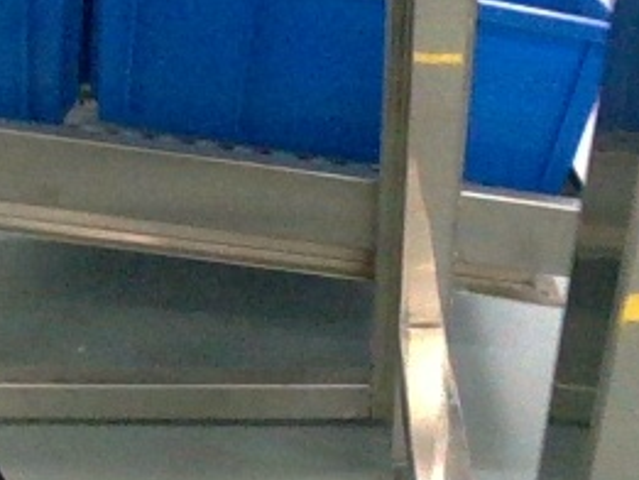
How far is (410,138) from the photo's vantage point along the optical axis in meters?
0.735

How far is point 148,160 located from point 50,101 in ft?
0.353

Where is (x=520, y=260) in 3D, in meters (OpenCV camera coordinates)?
(0.185, 0.020, 0.917)

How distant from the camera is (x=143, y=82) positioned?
887 millimetres

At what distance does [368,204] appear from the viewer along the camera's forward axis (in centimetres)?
89.0

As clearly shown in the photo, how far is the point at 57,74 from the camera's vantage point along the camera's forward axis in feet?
2.865

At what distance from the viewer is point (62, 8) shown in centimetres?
84.1

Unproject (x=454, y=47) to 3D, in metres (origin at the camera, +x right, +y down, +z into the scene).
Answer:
(0.095, -0.137, 0.710)

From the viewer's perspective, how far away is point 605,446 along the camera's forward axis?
0.227 meters

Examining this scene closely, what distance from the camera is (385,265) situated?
0.831 m

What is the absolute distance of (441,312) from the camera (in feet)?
2.623

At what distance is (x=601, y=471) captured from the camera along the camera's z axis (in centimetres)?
23.0

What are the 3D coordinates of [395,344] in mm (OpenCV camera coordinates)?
(65, 92, 857)

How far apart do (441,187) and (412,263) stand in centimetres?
6.7
